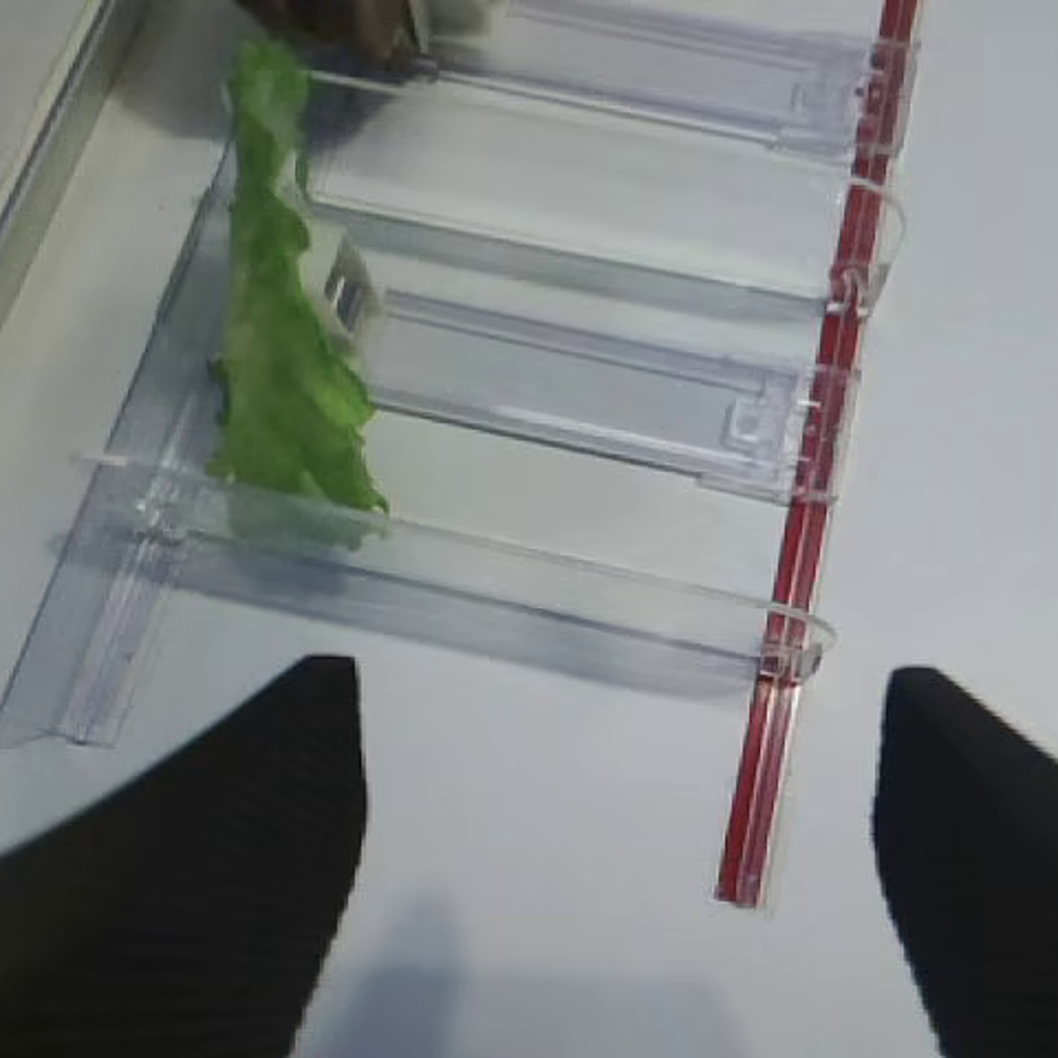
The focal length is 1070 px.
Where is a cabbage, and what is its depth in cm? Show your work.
Position in the image: (276, 331)
Edge pixels: (240, 49), (300, 497)
Size in pixels = √((300 − 240)² + (497 − 49)²) = 452 px
True size ≈ 9.6 cm
Distance from the camera = focal length × true size / size in pixels = 1070 × 9.6 / 452 = 22.7 cm
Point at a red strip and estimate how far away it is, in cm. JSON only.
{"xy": [794, 576], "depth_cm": 28.4}
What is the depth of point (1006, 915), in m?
0.09
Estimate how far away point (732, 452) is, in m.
0.29
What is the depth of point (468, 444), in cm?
29.4
